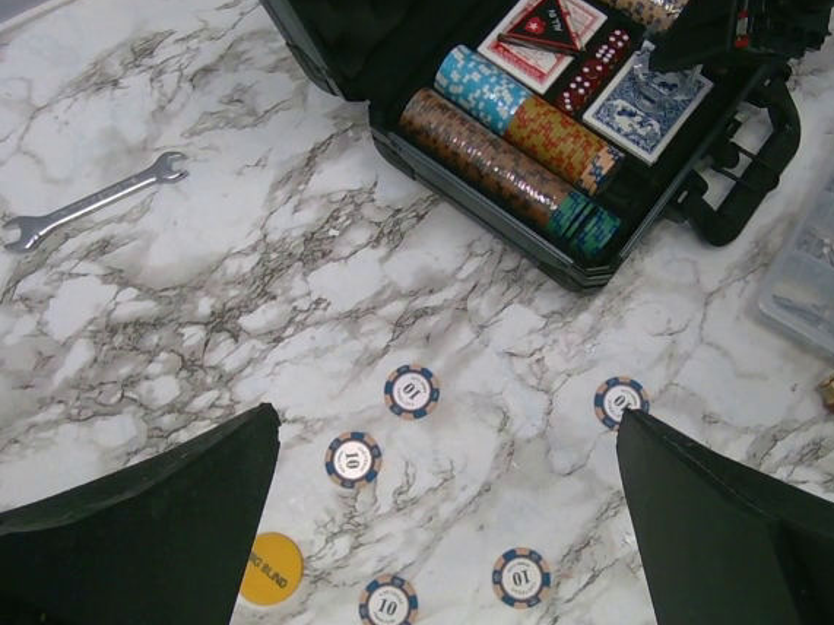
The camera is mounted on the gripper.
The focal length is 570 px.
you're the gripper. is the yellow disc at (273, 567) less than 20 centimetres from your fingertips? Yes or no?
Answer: no
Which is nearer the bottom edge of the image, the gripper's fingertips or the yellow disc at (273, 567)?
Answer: the yellow disc at (273, 567)
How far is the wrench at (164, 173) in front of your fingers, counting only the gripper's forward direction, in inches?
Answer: 12.6 inches
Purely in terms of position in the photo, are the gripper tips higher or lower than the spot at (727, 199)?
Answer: lower
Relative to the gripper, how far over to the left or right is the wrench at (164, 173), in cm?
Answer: left: 23.9 centimetres
